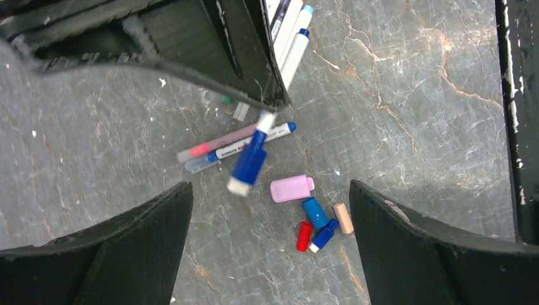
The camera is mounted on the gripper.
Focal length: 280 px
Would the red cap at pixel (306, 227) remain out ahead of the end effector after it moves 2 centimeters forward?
Yes.

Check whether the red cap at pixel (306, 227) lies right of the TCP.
Yes.

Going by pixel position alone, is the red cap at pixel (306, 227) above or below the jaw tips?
Below.

